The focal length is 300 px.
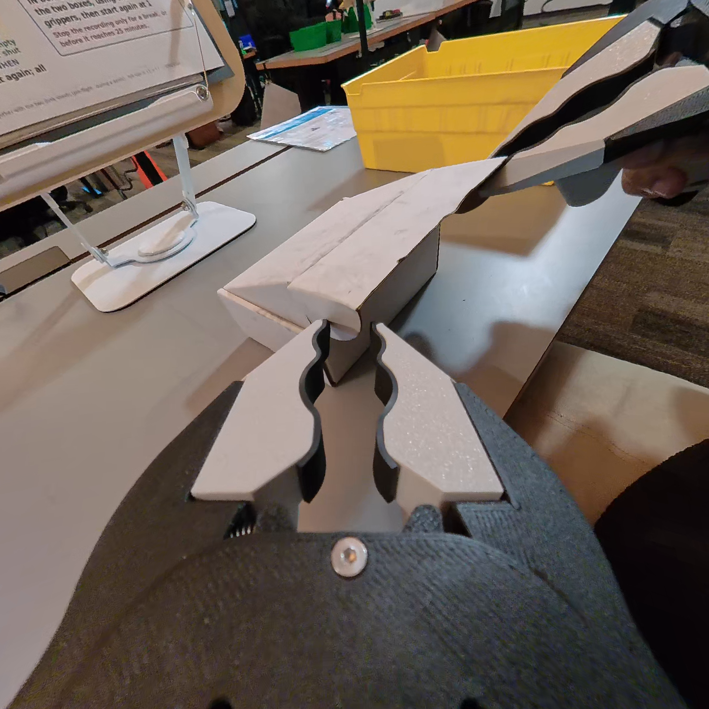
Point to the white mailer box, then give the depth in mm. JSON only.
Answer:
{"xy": [345, 264], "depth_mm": 149}

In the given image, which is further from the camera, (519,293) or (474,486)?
(519,293)

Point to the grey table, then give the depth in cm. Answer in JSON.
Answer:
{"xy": [115, 383], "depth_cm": 26.1}

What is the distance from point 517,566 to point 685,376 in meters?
1.289

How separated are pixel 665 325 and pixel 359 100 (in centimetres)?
124.9

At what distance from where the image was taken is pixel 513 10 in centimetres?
261.0

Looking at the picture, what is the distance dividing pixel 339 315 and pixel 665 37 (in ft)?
0.739

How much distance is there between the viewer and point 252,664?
0.130ft

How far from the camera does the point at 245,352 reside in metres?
0.257

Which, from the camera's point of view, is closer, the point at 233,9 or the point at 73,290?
the point at 73,290

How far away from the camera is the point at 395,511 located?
0.160 metres

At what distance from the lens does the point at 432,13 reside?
2.235 metres

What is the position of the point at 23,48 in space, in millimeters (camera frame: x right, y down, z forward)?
(-253, -233, 227)

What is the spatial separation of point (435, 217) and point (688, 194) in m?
0.203

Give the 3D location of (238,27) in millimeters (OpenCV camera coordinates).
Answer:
(-981, -2765, 2513)

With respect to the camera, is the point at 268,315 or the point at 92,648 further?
the point at 268,315

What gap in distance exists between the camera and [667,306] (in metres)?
1.061

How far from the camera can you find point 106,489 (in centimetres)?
19.8

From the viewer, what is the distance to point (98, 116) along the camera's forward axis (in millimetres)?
257
